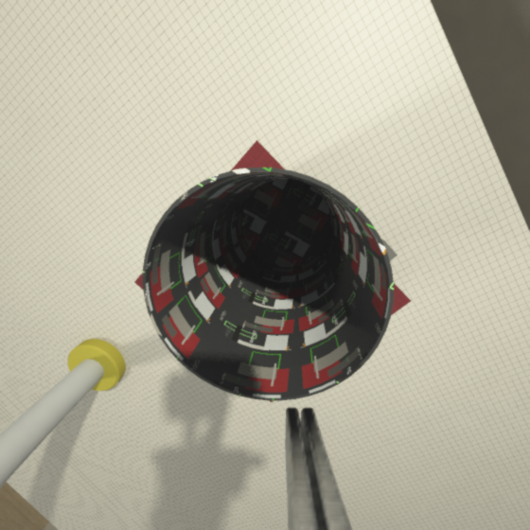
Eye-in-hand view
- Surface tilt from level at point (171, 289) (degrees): 88
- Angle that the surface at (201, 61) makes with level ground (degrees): 0
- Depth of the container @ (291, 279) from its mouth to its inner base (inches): 8.8
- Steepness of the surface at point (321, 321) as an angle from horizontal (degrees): 88
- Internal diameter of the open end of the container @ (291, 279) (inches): 5.2
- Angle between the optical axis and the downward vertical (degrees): 20
